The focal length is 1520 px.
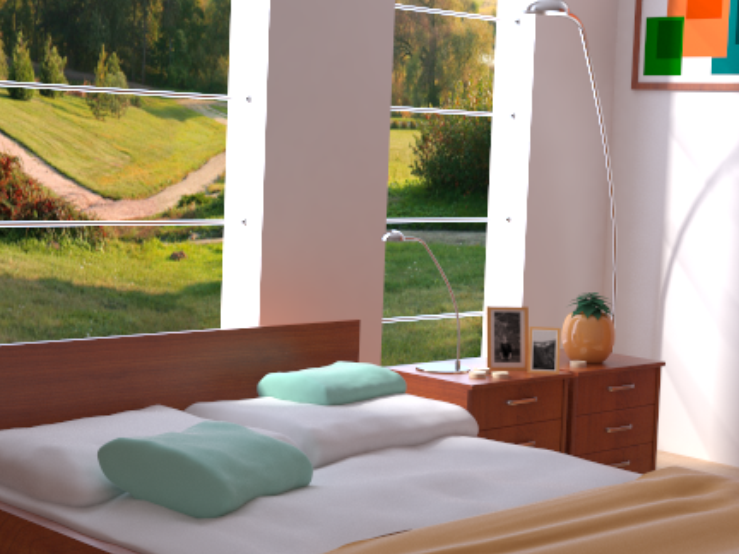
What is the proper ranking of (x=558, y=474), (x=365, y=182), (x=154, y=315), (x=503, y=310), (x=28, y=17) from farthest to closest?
(x=154, y=315), (x=28, y=17), (x=365, y=182), (x=503, y=310), (x=558, y=474)

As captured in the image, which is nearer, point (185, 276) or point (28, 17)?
point (28, 17)

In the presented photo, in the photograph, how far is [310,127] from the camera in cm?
470

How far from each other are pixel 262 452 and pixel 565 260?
243 cm

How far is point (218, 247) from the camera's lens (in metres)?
6.88

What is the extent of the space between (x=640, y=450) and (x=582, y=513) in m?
1.72

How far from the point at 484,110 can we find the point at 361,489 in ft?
13.7

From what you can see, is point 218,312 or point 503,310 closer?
point 503,310

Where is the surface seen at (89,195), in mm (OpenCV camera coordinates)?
(-1188, -347, 6548)

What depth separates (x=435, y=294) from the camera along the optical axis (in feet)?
24.1

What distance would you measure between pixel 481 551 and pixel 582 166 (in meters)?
2.93

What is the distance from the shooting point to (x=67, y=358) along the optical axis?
3915 mm

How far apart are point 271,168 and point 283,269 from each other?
0.31 meters

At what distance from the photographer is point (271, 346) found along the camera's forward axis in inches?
172

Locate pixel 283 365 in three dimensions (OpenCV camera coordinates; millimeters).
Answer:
(-246, 253, 4392)

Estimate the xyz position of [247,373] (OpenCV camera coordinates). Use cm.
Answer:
(-34, 27, 431)

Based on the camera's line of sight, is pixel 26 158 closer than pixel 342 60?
No

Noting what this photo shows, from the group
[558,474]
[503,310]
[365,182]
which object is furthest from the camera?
[365,182]

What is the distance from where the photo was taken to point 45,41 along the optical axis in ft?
20.9

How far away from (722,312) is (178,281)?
2560mm

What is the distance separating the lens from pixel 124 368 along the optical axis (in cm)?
403

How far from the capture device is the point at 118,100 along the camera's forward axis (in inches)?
259

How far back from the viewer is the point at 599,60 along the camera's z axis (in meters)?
5.61
